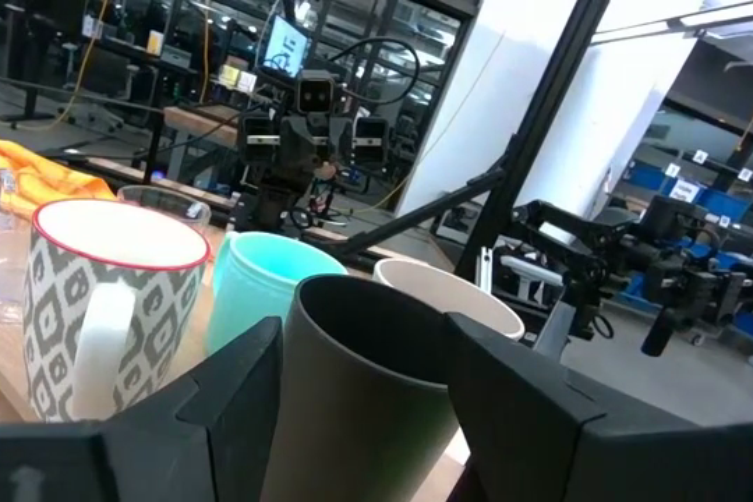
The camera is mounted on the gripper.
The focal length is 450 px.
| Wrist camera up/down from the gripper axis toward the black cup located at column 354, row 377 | down |
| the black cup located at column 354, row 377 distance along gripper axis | 21 millimeters |
